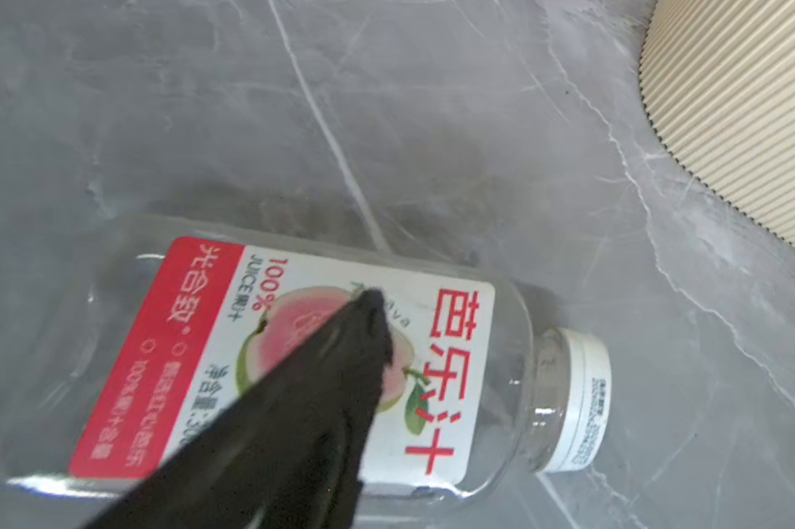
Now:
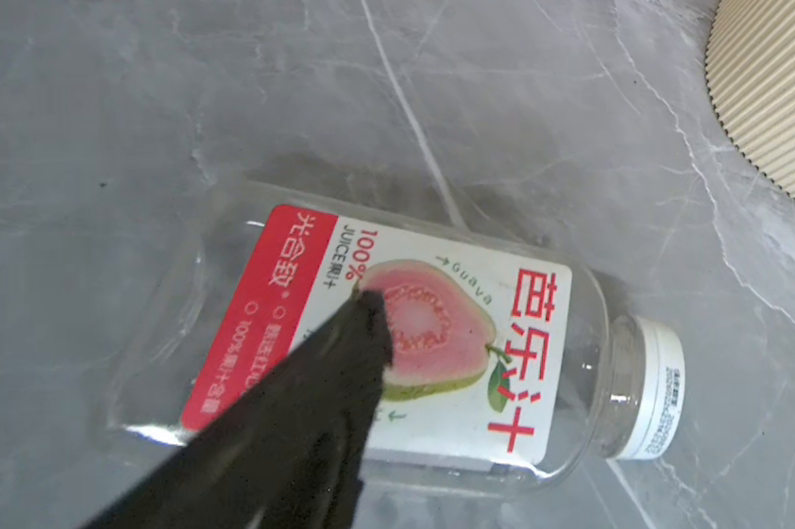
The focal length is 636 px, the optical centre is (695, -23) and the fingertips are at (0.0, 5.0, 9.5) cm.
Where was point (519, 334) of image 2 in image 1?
[438, 355]
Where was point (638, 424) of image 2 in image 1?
[564, 436]
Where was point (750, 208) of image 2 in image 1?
[683, 214]
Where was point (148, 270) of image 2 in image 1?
[35, 312]
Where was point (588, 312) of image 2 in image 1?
[513, 328]
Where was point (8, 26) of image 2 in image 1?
out of view
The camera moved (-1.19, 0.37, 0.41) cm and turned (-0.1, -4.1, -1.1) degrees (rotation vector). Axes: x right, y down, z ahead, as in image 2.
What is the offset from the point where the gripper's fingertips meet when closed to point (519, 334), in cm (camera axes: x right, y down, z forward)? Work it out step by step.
Same point in image 1: (438, 355)
Lens distortion: small
Without the rotation = (438, 355) rotated by (0.1, 4.1, 1.1) degrees = (483, 339)
Disparity in x = 483 - 519 = -36 px
Pixels from centre = 483 - 695 = -212 px
Depth = (focal length · move right - pixels from centre · move ahead) / disparity = (636 · (-1.19) - (-212) · 0.41) / (-36) = (-756.84 - (-86.92)) / (-36) = -669.92 / (-36) = 18.6 cm
Right of the camera ≈ -5.2 cm
Down from the camera ≈ 9.8 cm
Offset = (right, down, depth) - fingertips = (-5.2, 9.8, 18.6) - (0.0, 5.0, 9.5) = (-5.2, 4.8, 9.1) cm
Between the fingers? no
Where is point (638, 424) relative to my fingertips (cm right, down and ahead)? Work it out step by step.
Same point in image 1: (564, 436)
Lens distortion: small
Without the rotation = (564, 436) rotated by (0.1, 4.1, 1.1) degrees = (602, 426)
Disparity in x = 602 - 638 = -36 px
Pixels from centre = 602 - 695 = -93 px
Depth = (focal length · move right - pixels from centre · move ahead) / disparity = (636 · (-1.19) - (-93) · 0.41) / (-36) = (-756.84 - (-38.13)) / (-36) = -718.71 / (-36) = 20.0 cm
Right of the camera ≈ -1.8 cm
Down from the camera ≈ 13.2 cm
Offset = (right, down, depth) - fingertips = (-1.8, 13.2, 20.0) - (0.0, 5.0, 9.5) = (-1.8, 8.2, 10.5) cm
Between the fingers? no
